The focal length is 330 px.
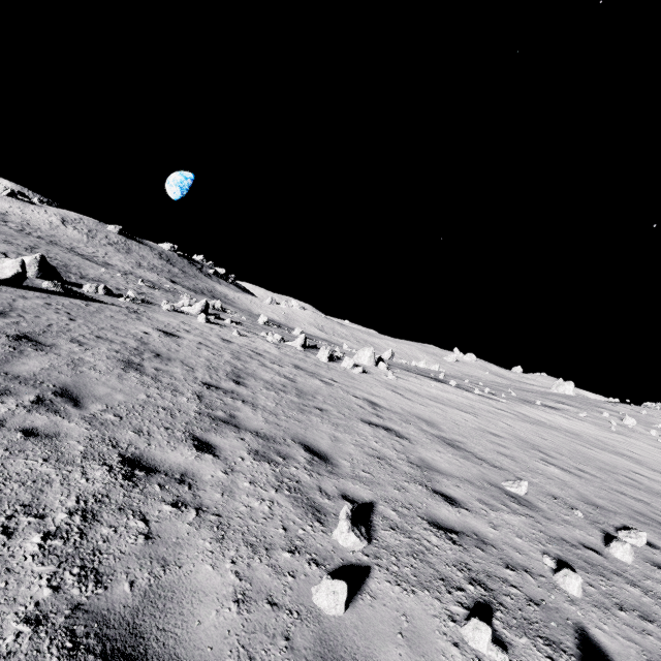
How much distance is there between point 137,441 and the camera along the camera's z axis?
454 cm

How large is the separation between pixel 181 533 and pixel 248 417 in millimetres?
3541

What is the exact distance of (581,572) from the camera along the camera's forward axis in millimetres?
4555

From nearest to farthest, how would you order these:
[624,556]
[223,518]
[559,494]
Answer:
[223,518], [624,556], [559,494]

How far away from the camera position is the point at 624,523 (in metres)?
6.90

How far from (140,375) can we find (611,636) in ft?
27.6

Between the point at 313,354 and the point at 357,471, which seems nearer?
the point at 357,471

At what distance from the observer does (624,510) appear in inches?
301

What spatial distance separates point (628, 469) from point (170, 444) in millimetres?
15421

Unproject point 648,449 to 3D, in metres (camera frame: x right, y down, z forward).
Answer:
(15.56, 5.84, 16.19)

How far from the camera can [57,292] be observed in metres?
15.0

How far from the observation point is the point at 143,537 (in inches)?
117

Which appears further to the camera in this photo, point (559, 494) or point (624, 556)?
point (559, 494)

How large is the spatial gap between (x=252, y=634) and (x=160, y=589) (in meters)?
0.78

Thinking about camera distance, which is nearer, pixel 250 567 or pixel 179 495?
pixel 250 567

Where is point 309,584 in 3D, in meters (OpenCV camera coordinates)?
(-0.19, 2.30, 3.00)

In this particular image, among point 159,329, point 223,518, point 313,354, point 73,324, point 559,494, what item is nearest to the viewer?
point 223,518

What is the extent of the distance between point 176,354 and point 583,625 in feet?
33.7

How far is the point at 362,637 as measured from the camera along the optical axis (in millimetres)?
2633

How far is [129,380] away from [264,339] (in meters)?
14.4

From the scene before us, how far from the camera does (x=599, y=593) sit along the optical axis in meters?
4.20

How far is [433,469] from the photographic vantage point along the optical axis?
267 inches

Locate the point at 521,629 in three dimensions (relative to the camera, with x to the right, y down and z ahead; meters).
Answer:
(1.85, 2.91, 3.21)
